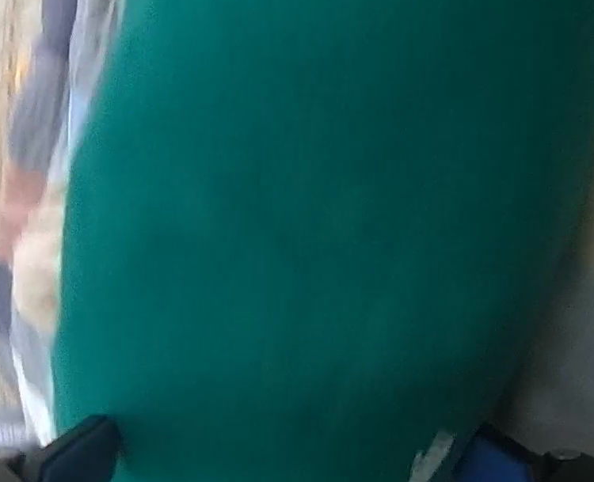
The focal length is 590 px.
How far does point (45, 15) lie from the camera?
25.75 inches

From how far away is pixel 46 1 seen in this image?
65.7cm

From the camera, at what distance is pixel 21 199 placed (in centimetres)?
75.2

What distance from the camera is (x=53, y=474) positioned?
89mm

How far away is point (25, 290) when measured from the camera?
802mm

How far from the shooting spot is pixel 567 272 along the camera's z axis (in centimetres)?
11.4
